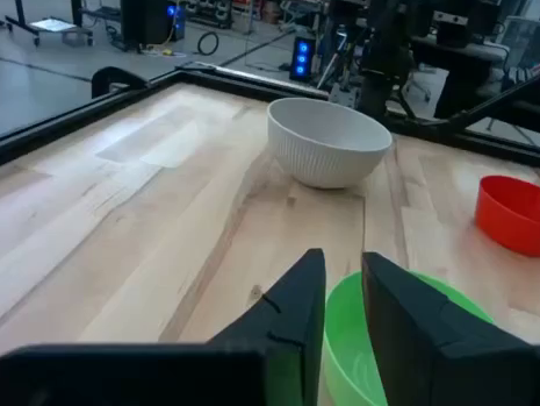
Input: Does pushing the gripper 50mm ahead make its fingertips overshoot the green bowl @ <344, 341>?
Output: no
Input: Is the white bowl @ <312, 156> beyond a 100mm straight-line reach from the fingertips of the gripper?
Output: yes
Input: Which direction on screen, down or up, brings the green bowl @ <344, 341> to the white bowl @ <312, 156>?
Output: up
